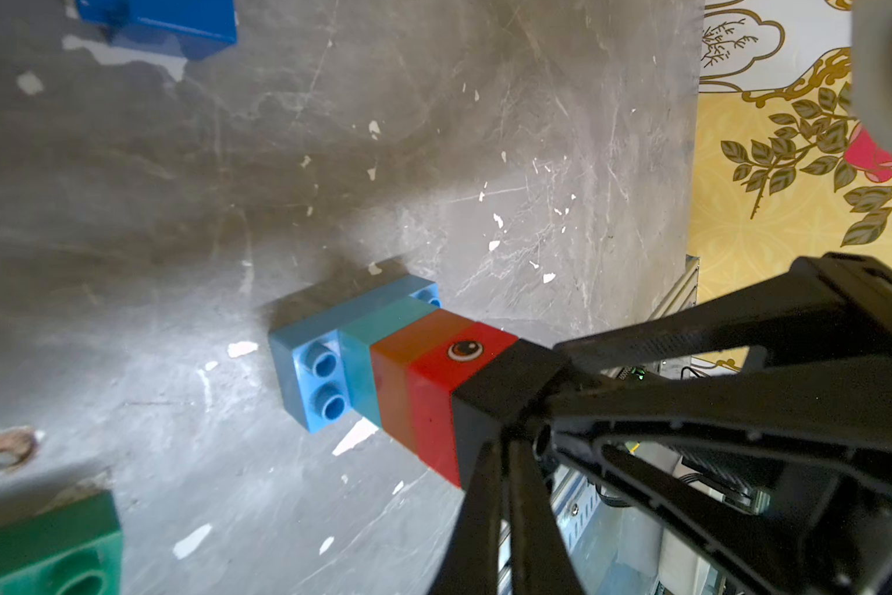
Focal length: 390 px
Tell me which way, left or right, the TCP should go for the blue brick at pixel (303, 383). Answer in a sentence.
The blue brick at pixel (303, 383) is positioned to the gripper's left.

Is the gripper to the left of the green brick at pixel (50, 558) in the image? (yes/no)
no

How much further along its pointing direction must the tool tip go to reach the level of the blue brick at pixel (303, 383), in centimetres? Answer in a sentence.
The approach-axis offset between the TCP and the blue brick at pixel (303, 383) is 3.5 centimetres.

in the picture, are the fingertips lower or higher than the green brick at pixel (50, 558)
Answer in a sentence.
In the picture, the fingertips appear higher than the green brick at pixel (50, 558).

